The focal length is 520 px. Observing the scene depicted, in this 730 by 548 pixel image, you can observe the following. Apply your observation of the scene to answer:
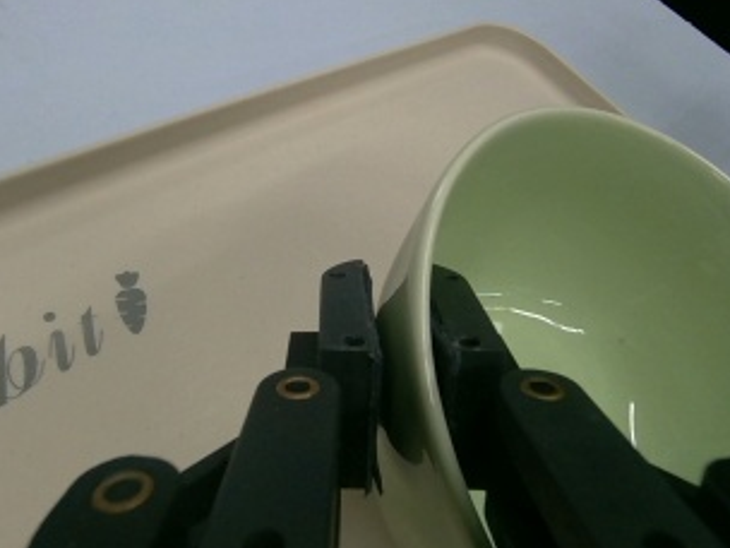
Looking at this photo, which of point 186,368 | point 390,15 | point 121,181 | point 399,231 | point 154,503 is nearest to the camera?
point 154,503

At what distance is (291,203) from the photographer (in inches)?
7.38

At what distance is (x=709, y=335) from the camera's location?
132 mm

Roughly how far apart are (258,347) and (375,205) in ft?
0.248

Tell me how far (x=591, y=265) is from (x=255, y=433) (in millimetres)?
114

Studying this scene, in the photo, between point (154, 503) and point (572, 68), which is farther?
point (572, 68)

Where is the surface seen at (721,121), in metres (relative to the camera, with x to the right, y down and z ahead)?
(0.226, -0.097, 0.342)

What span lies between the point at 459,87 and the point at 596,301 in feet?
0.494

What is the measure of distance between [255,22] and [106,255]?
0.465ft

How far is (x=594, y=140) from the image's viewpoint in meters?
0.108

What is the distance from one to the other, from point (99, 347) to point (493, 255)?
110mm

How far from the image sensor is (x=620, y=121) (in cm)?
10.5

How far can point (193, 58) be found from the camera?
0.211 meters

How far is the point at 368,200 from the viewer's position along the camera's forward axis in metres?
0.201

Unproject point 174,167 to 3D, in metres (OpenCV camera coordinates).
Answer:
(-0.066, -0.037, 0.177)

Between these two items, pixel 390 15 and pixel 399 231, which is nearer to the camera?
pixel 399 231

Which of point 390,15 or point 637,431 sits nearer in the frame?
point 637,431

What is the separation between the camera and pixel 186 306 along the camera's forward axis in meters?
0.153

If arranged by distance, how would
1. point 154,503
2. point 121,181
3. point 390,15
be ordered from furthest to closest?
point 390,15 → point 121,181 → point 154,503

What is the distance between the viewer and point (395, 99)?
23.9 centimetres

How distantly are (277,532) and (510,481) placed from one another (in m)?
0.033

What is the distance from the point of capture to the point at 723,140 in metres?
0.330

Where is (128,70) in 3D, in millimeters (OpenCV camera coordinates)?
(-92, -79, 196)
